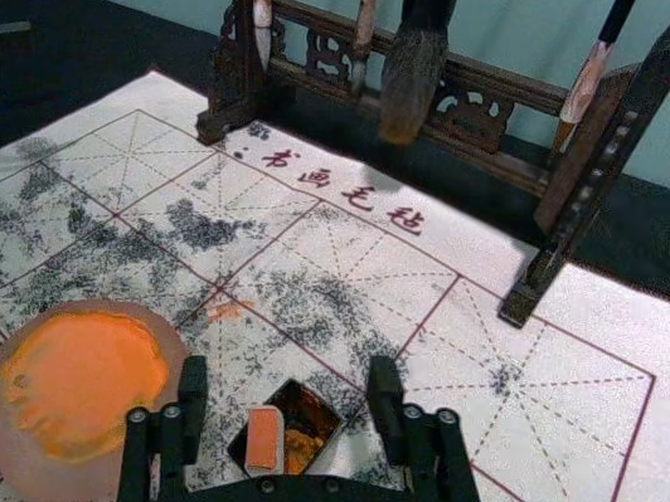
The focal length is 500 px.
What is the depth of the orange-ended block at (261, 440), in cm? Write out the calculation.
True size ≈ 1.1 cm
Endpoints: (247, 440), (283, 440)
Size in pixels = 283 - 247 = 36 px
Distance = focal length * true size / size in pixels = 500 * 1.1 / 36 = 15.3 cm
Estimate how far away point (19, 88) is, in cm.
46.8
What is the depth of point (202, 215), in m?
0.333
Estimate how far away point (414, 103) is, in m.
0.264
